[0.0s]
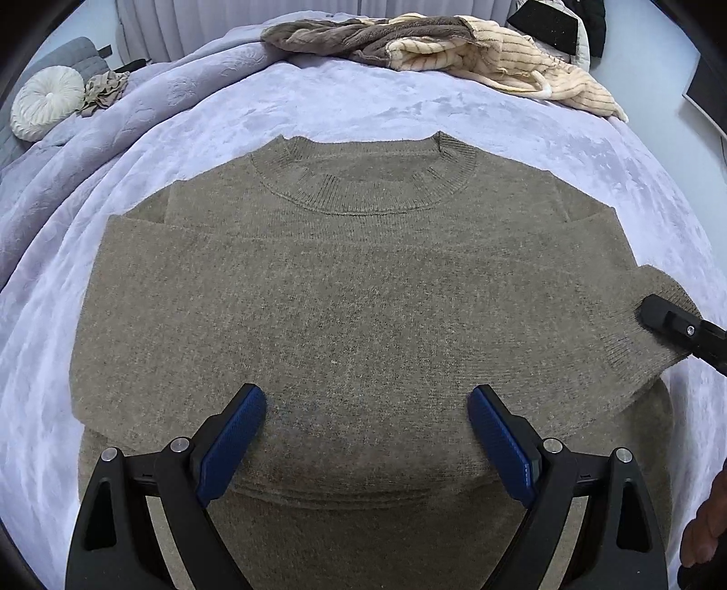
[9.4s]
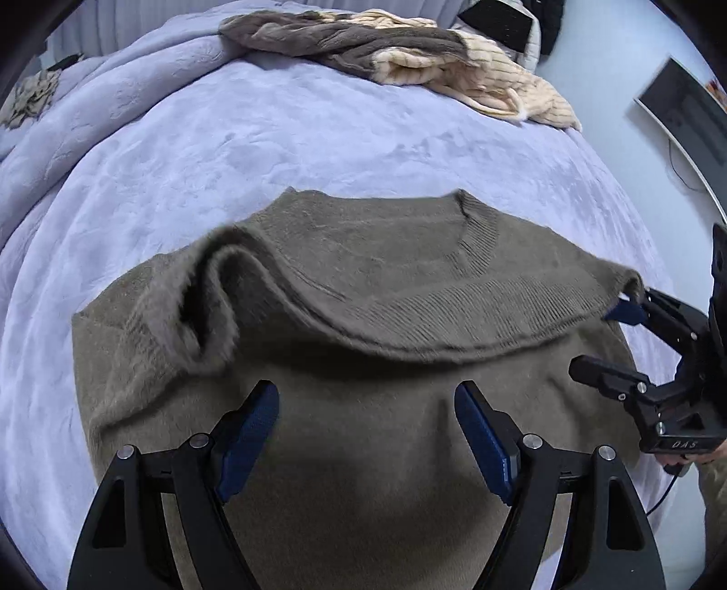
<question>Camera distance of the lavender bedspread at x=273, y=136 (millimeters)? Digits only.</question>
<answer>199</answer>
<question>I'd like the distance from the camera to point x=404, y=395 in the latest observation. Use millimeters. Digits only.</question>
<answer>142</answer>
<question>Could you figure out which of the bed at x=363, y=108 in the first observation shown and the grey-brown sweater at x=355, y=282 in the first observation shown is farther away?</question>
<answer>bed</answer>
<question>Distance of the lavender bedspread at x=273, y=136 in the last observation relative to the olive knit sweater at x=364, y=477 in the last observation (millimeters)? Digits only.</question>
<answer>256</answer>
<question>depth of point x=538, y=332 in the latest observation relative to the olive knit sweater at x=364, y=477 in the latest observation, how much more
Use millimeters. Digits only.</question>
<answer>35</answer>
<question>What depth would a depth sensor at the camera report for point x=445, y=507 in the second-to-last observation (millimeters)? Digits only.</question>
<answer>100</answer>
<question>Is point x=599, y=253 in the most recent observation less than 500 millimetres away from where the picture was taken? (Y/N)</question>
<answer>Y</answer>
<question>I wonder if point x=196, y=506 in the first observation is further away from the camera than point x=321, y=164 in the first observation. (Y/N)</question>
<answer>N</answer>
